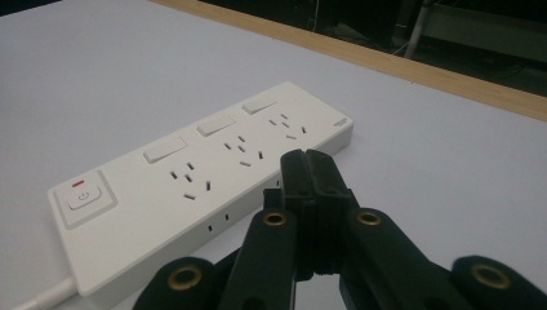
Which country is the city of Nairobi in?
Kenya
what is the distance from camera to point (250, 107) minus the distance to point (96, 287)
4.0 inches
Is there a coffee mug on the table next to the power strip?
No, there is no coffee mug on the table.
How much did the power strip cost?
The photo doesn't show what the power strip cost.
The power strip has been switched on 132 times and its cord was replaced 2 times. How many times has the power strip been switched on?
The power strip has been switched on 132 times.
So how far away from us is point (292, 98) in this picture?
10.1 inches
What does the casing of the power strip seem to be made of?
Hard plastic
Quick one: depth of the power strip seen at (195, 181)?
7.4 inches
